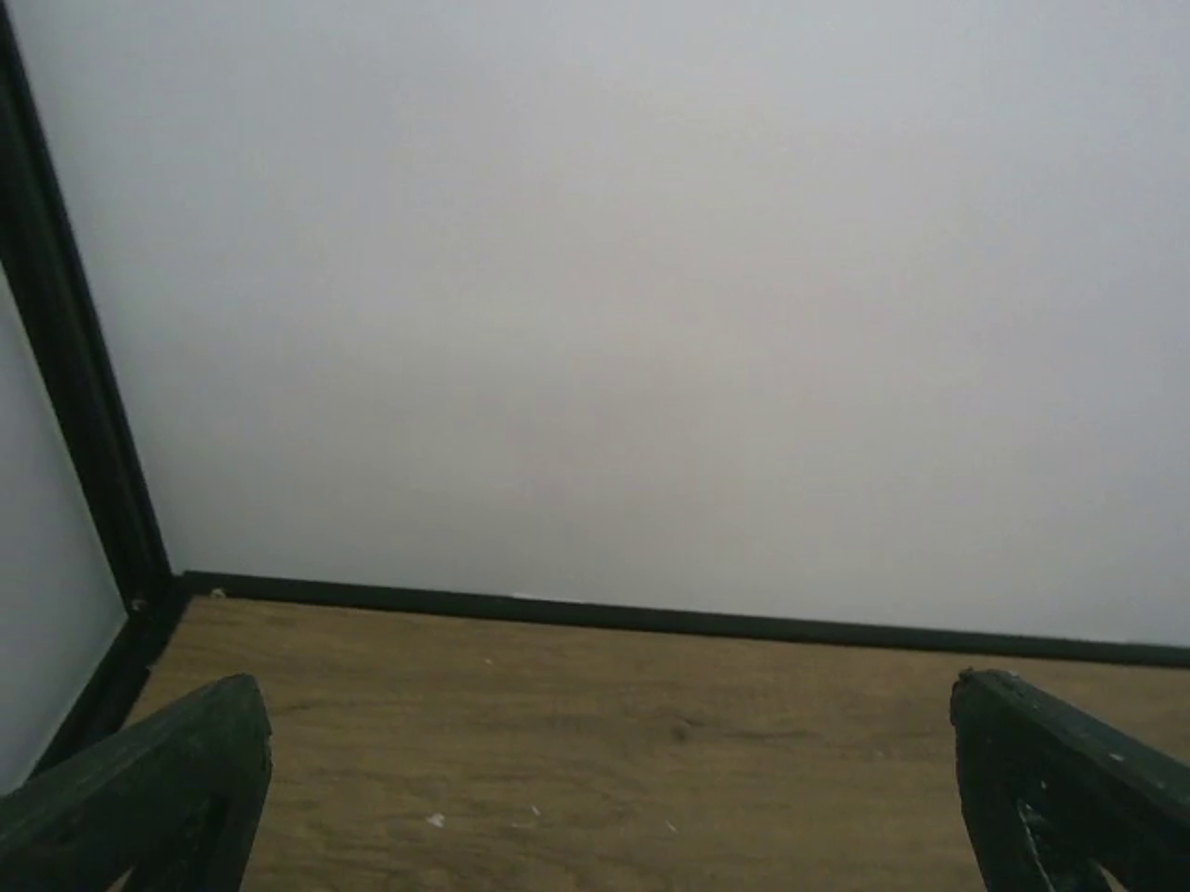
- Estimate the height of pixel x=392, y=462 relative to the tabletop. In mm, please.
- Roughly 121 millimetres.
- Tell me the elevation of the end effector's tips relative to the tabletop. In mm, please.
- Roughly 383 millimetres.
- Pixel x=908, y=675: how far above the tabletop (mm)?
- Roughly 0 millimetres.
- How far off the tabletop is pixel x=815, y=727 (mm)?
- Roughly 0 millimetres.
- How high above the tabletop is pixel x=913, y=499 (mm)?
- Roughly 134 millimetres.
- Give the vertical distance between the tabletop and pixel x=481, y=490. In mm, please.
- Roughly 101 millimetres.
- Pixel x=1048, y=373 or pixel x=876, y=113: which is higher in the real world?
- Pixel x=876, y=113.
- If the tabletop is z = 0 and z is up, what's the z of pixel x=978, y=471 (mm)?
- Roughly 168 millimetres.
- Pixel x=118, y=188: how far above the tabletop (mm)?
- Roughly 306 millimetres.
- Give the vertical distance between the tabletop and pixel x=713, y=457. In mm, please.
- Roughly 155 millimetres.
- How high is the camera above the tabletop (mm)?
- Roughly 465 millimetres.
